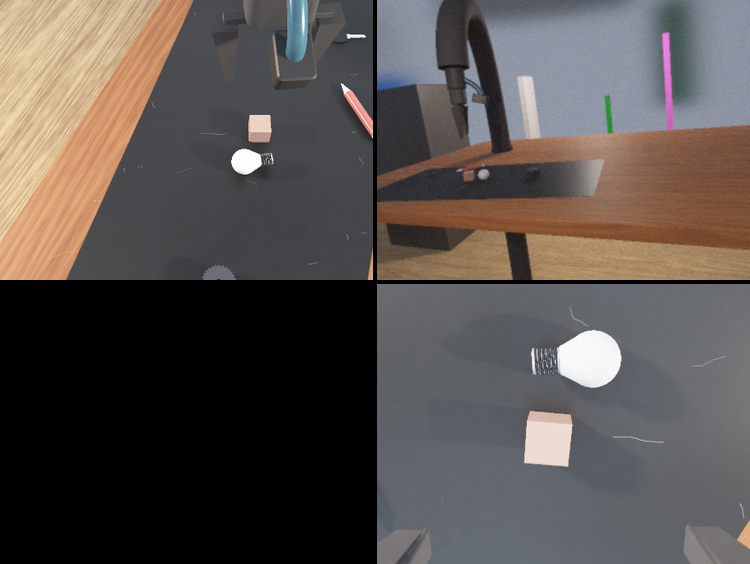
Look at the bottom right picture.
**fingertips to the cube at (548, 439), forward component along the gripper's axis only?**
101 millimeters forward.

